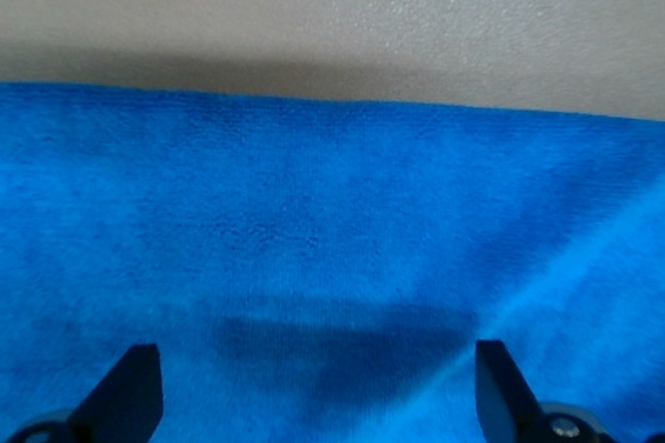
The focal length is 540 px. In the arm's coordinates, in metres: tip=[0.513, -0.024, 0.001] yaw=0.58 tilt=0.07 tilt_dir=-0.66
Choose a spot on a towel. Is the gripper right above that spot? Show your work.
Towel: at (315, 256)
Going straight down, the gripper lands at: (318, 352)
Error right in the image ~ -0.001 m
Error up in the image ~ 0.030 m
Image right, in the arm's axes = (cos(yaw), sin(yaw)) = (cos(0.58), sin(0.58)) = (0.836, 0.548)
Image up, in the arm's axes = (-sin(yaw), cos(yaw)) = (-0.548, 0.836)
Move = error right * image right + error up * image up = -0.001 * (0.836, 0.548) + 0.030 * (-0.548, 0.836) = (-0.017, 0.025) m
Target = tip + move = (0.513, -0.024) + (-0.017, 0.025) = (0.496, 0.001) m
Length of the move = sqrt((-0.017)**2 + 0.025**2) = 0.030 m
Lined up (within 0.02 m)? 0.030 >= 0.02, so no
